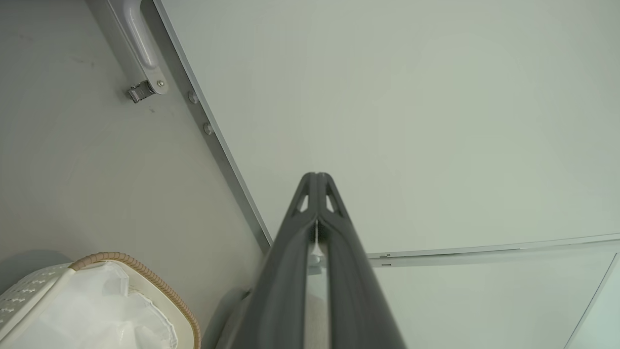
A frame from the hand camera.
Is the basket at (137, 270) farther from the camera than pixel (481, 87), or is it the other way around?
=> Pixel (481, 87) is more distant.
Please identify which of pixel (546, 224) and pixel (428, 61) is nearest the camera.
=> pixel (428, 61)
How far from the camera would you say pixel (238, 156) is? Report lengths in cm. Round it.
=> Roughly 73 cm from the viewpoint.
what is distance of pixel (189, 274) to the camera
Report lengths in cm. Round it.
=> Depth: 62 cm.
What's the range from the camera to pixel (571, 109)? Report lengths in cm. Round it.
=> 51 cm from the camera.
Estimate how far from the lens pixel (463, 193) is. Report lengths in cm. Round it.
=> It's roughly 68 cm from the lens.
